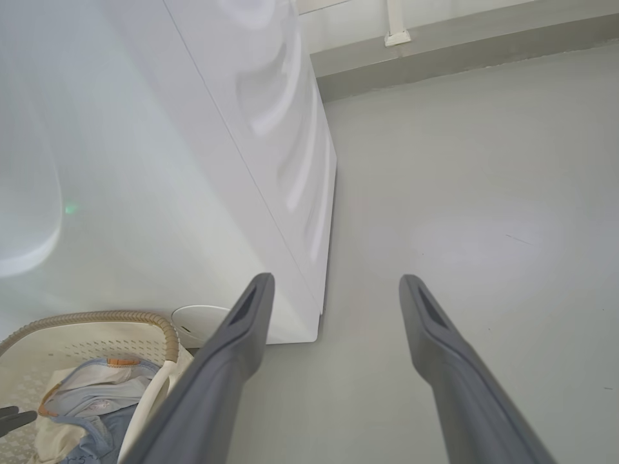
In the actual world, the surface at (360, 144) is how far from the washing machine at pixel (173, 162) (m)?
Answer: Around 0.601 m.
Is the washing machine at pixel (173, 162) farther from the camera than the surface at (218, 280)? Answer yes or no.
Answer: No.
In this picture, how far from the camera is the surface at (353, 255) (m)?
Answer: Around 0.521 m.
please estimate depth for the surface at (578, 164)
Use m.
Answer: Around 0.508 m.
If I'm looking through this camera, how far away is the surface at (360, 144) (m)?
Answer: Around 0.758 m.
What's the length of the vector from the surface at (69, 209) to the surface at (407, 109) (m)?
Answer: Around 0.762 m.
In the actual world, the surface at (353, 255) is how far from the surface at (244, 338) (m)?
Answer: Around 0.449 m.
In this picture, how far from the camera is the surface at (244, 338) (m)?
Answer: Around 0.080 m.
